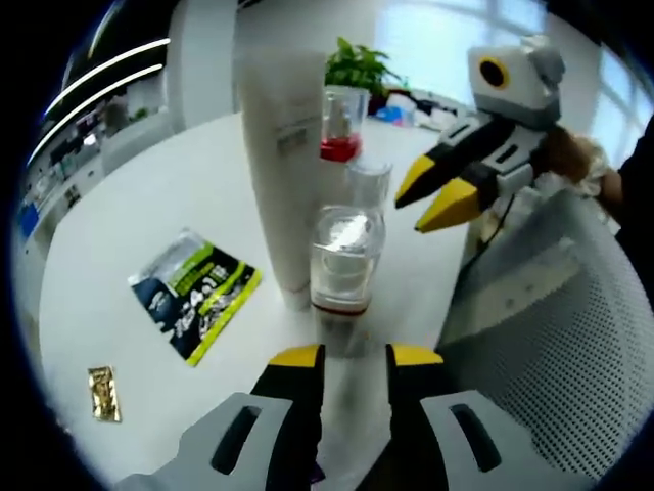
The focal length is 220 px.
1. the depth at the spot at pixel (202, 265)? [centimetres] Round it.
20
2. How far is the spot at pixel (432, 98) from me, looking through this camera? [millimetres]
1190
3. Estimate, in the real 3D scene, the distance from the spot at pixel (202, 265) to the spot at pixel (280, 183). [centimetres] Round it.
17
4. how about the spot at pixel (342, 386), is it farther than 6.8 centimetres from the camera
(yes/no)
yes
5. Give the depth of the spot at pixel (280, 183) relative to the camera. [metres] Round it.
0.10
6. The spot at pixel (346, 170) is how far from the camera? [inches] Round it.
5
